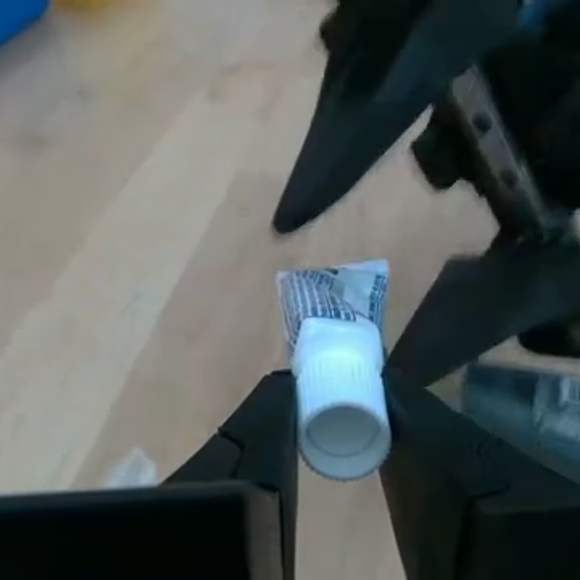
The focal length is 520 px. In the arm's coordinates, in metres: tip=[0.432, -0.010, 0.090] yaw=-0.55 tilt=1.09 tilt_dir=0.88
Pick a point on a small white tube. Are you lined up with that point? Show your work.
Small white tube: at (334, 345)
Spot straight below the gripper: (337, 387)
Offset right in the image ≈ -0.004 m
Offset up in the image ≈ 0.002 m
Image right, in the arm's axes = (cos(yaw), sin(yaw)) = (cos(-0.55), sin(-0.55)) = (0.853, -0.523)
Image up, in the arm's axes = (-sin(yaw), cos(yaw)) = (0.523, 0.853)
Move = offset right · image right + offset up · image up = -0.004 · (0.853, -0.523) + 0.002 · (0.523, 0.853) = (-0.002, 0.004) m
Goal = tip + move = (0.432, -0.010) + (-0.002, 0.004) = (0.430, -0.006) m
Distance to move = √((-0.002)² + 0.004²) = 0.004 m
Lined up (within 0.02 m)? 0.004 < 0.02, so yes
